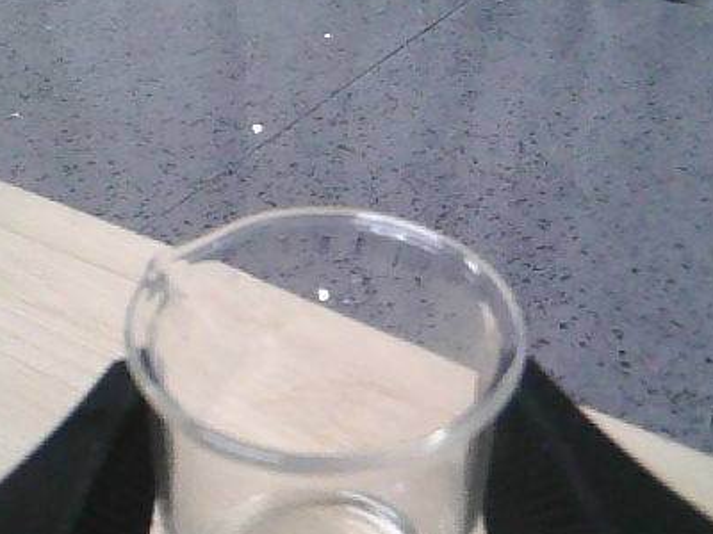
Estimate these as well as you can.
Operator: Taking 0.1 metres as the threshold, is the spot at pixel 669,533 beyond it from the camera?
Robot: No.
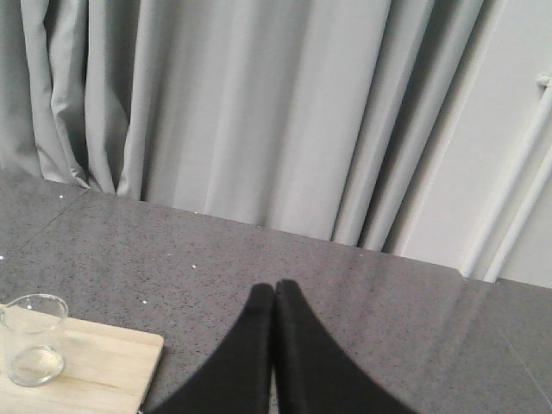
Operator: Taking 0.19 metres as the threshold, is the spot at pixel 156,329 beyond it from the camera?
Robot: Yes.
